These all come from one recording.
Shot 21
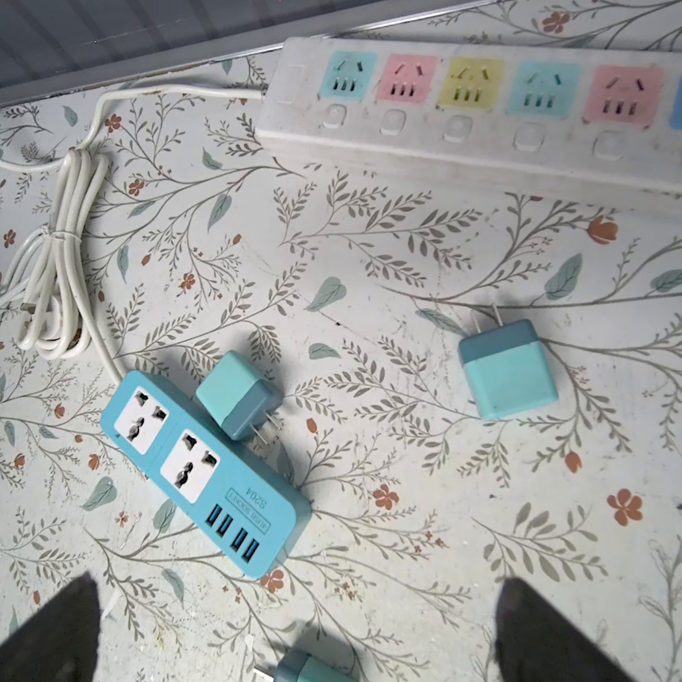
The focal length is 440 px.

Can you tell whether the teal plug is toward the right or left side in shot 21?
right
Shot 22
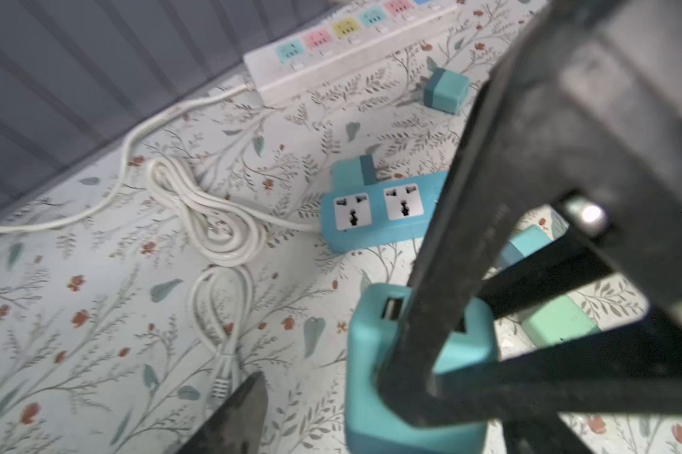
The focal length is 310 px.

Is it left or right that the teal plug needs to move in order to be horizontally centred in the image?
left
